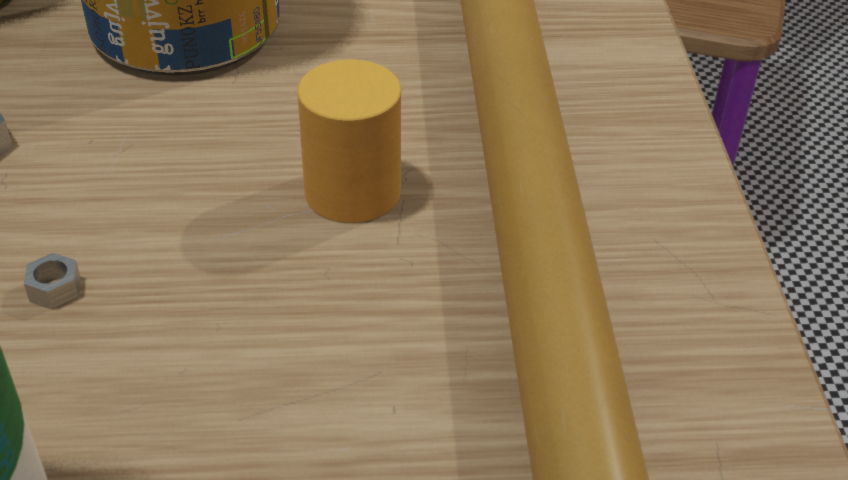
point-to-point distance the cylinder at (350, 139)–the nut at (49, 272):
8.9 cm
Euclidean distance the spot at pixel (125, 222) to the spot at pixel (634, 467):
16.5 cm
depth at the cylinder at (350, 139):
30.5 cm
